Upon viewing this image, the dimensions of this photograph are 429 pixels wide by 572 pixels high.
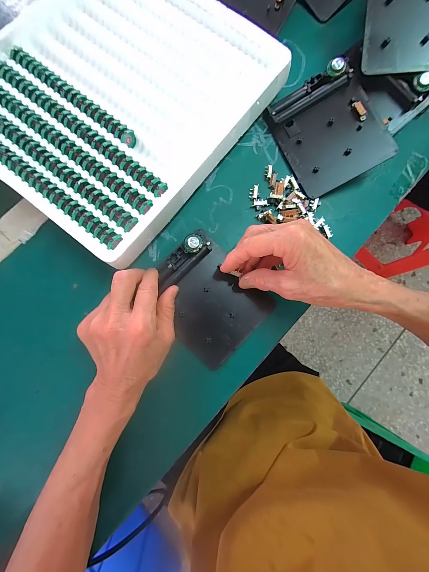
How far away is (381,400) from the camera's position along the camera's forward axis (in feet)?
3.38

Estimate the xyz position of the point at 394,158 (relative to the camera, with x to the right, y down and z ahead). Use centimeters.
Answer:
(24.2, -17.1, 30.0)

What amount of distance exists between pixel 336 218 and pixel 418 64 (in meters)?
0.18

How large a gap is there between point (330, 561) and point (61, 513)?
8.51 inches

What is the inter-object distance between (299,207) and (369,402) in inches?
45.35

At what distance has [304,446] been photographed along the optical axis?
1.001ft

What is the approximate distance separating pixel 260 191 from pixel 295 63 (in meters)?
0.20

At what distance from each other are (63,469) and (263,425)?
9.68 inches

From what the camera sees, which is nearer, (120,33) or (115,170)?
(115,170)

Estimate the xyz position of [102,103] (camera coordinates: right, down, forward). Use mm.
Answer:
(-134, -219, 268)

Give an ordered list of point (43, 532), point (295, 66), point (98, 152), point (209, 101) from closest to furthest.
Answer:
point (43, 532), point (98, 152), point (209, 101), point (295, 66)

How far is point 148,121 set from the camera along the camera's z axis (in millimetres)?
268

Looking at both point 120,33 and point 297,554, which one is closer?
point 297,554

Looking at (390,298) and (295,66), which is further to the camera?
(295,66)

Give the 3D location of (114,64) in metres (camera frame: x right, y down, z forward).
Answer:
(-0.123, -0.274, 0.276)

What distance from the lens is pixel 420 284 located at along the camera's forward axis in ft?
3.70

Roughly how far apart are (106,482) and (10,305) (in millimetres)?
213

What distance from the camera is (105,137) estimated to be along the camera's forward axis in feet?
0.81

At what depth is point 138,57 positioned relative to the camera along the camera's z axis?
0.28m

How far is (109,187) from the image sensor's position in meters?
0.24

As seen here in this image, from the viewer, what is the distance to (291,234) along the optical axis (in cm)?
17.9

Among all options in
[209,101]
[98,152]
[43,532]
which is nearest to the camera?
[43,532]

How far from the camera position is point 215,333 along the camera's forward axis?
25.8 centimetres
